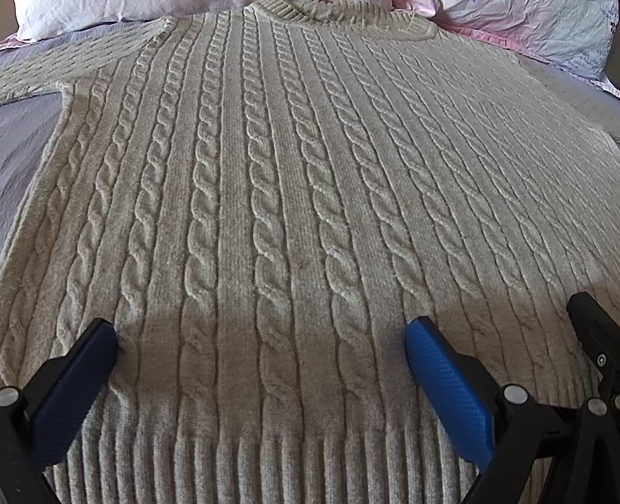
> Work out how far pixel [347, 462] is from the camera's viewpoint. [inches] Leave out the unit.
3.5
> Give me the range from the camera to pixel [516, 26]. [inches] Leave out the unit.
13.8
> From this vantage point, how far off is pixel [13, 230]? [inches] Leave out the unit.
4.4
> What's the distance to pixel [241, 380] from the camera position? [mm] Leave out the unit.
100
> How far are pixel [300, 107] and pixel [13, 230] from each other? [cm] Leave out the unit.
17.0
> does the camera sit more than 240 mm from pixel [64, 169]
Nope.
